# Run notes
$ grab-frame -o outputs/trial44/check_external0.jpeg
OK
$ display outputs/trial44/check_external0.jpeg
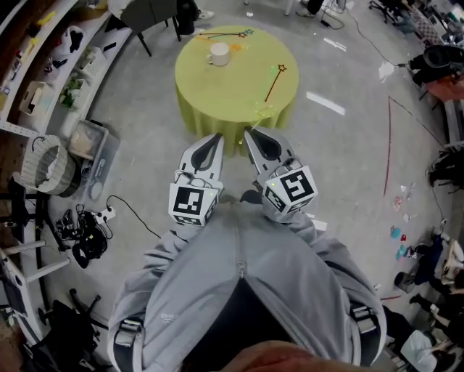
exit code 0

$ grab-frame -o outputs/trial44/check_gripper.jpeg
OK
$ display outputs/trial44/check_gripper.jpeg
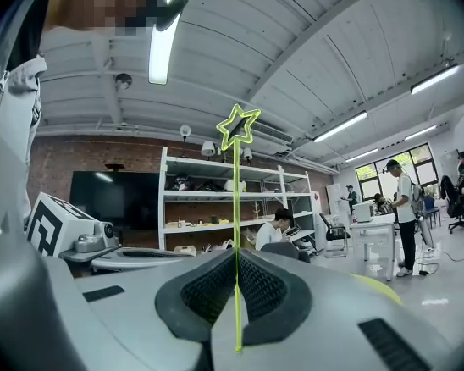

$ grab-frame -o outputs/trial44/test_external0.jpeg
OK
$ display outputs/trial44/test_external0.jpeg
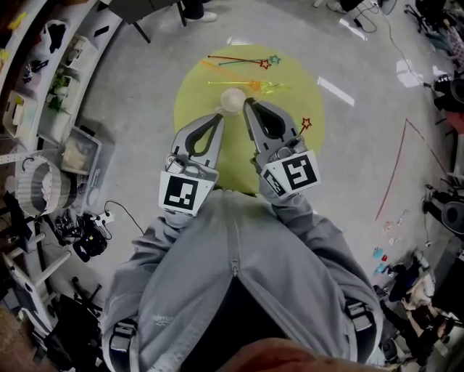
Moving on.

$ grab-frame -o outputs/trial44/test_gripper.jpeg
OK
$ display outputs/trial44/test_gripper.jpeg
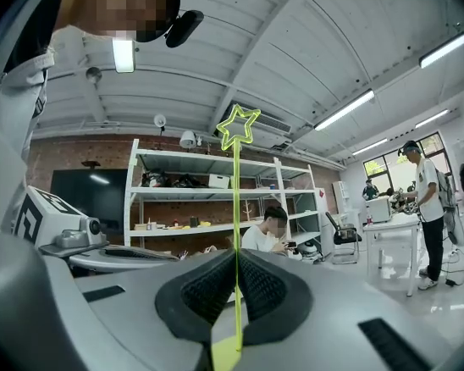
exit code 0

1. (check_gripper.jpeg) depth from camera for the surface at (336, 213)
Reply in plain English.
In camera coordinates, the surface at (336, 213) has a depth of 4.50 meters.
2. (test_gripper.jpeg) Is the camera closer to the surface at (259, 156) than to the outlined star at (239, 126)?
No
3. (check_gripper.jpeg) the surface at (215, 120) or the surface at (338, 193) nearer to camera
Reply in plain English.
Of the surface at (215, 120) and the surface at (338, 193), the one in front from the camera's view is the surface at (215, 120).
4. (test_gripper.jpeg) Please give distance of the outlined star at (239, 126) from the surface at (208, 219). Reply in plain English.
The Euclidean distance from the outlined star at (239, 126) to the surface at (208, 219) measures 1.71 meters.
